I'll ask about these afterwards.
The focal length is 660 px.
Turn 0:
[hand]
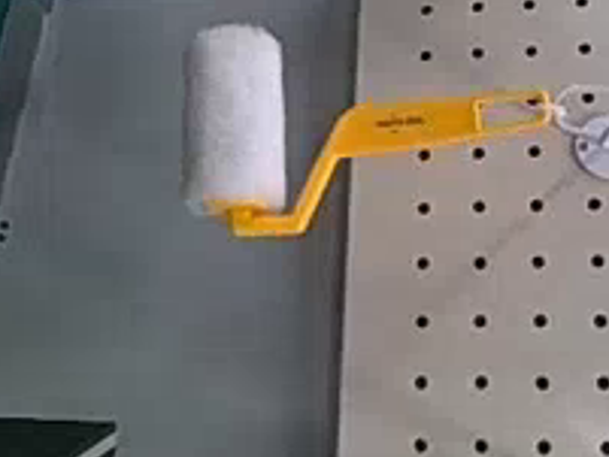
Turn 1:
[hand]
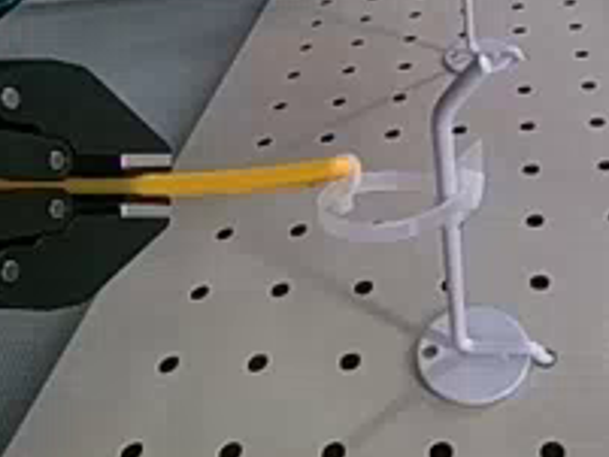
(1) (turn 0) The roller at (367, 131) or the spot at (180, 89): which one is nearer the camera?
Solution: roller at (367, 131)
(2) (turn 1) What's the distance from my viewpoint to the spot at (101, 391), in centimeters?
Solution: 21.9
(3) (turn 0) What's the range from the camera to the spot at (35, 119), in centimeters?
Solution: 28.8
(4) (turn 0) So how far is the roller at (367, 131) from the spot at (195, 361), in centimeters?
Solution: 17.7
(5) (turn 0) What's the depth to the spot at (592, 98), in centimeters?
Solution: 32.0
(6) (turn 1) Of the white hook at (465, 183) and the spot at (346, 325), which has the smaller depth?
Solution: white hook at (465, 183)
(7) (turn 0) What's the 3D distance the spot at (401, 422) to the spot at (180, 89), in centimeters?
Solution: 24.5
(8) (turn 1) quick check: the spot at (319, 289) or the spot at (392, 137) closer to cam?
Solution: spot at (319, 289)
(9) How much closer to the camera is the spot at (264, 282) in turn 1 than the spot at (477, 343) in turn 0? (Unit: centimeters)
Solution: 7.9
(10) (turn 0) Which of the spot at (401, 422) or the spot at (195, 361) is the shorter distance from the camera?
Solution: spot at (401, 422)
